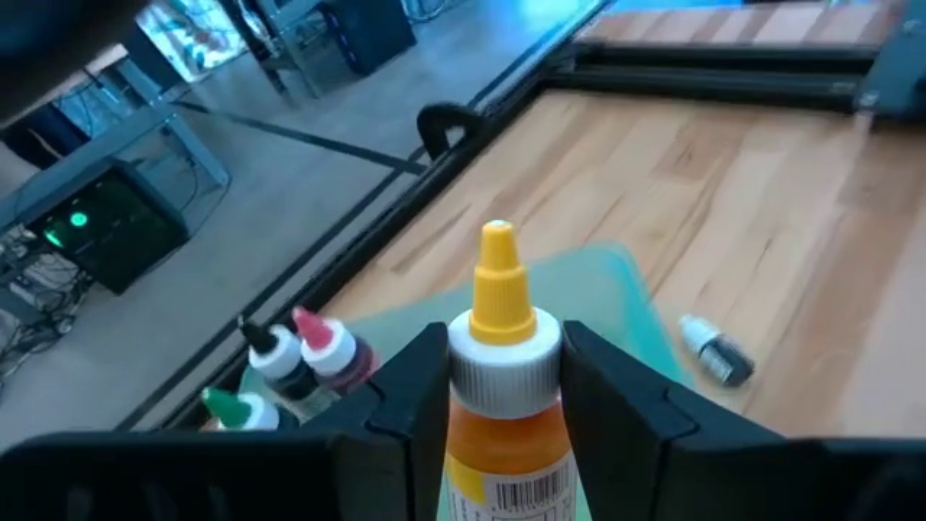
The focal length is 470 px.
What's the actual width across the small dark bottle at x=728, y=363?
The width across the small dark bottle at x=728, y=363 works out to 2.0 cm.

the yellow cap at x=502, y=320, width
To fit around the yellow cap at x=502, y=320, the fingers should spread 1.1 cm.

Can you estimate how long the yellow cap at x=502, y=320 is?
The estimated length of the yellow cap at x=502, y=320 is 2.5 cm.

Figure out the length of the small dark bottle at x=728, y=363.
Measured along its longest side, the small dark bottle at x=728, y=363 is about 5.0 cm.

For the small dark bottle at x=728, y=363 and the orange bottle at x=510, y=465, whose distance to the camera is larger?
Measured from the camera, the farther of the small dark bottle at x=728, y=363 and the orange bottle at x=510, y=465 is the small dark bottle.

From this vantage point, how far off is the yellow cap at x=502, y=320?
From the look of it, the yellow cap at x=502, y=320 is 9.7 cm from the camera.

